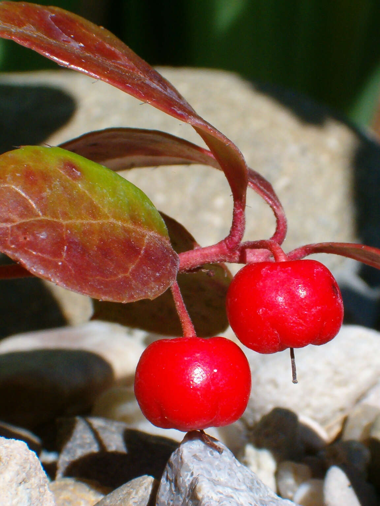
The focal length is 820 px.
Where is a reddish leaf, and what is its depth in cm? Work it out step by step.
Location: (162, 154)
Edges: (60, 145), (277, 198)
Span in pixels = √((277 - 60)² + (198 - 145)²) = 223 px
Physical span ≈ 2.0 cm
Distance from the camera = focal length · physical span / span in pixels = 820 · 2.0 / 223 = 7.4 cm
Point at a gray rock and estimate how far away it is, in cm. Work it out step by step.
Location: (109, 451)
Edges: (62, 447), (169, 456)
Span in pixels = √((169 - 62)² + (456 - 447)²) = 107 px
Physical span ≈ 1.1 cm
Distance from the camera = focal length · physical span / span in pixels = 820 · 1.1 / 107 = 8.4 cm
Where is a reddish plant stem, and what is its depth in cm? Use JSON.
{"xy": [230, 256], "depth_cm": 6.5}
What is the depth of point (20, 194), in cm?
5.8
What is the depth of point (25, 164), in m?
0.060
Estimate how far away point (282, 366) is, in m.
0.102
